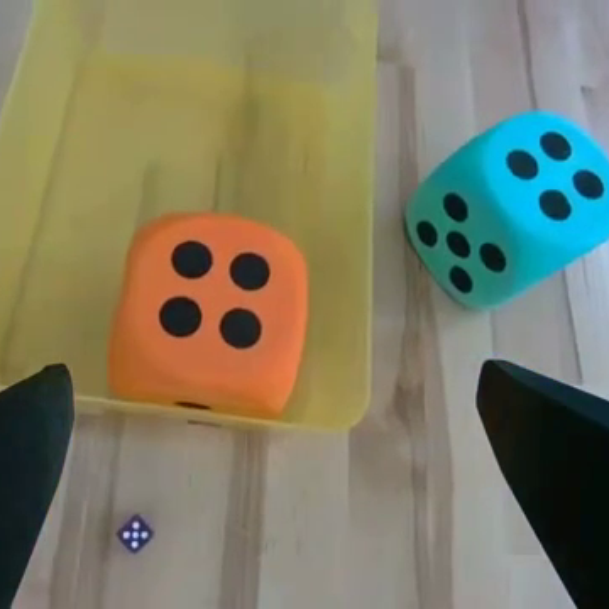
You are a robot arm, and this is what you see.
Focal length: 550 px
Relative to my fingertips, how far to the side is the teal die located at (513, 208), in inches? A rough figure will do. 5 to the right
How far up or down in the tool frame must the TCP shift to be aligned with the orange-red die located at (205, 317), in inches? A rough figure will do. 1 down
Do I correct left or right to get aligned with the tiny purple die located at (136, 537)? left
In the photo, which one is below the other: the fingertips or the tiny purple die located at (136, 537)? The tiny purple die located at (136, 537)
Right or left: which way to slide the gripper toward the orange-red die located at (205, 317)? left
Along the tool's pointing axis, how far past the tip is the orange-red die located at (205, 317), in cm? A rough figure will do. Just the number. 11
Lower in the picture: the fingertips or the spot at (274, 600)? The spot at (274, 600)
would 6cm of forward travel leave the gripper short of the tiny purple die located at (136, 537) Yep
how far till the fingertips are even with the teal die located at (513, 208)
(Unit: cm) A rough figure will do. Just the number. 17
